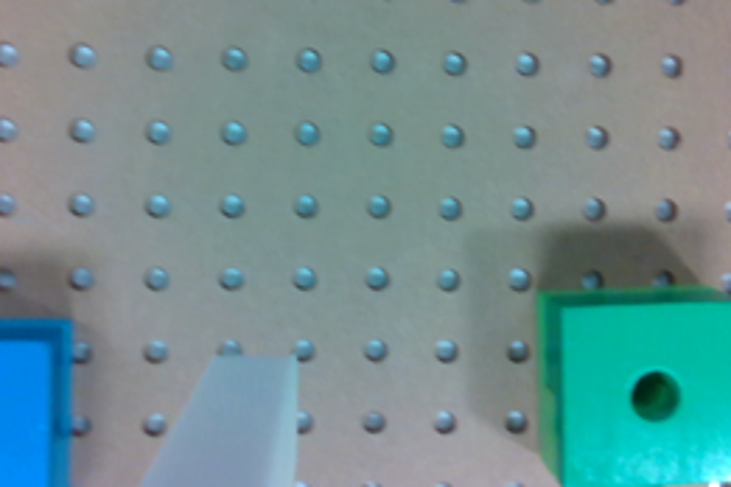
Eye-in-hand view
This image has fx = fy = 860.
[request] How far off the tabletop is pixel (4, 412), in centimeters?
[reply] Measured up from the tabletop, pixel (4, 412) is at 2.8 cm.
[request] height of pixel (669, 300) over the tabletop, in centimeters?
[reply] Relative to the tabletop, the height of pixel (669, 300) is 2.4 cm.
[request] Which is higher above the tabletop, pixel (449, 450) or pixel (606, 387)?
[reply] Of pixel (449, 450) and pixel (606, 387), pixel (606, 387) is higher.
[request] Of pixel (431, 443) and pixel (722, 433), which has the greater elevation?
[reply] The one that's higher is pixel (722, 433).
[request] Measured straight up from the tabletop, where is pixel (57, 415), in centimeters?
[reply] Pixel (57, 415) is 1.7 cm above the tabletop.
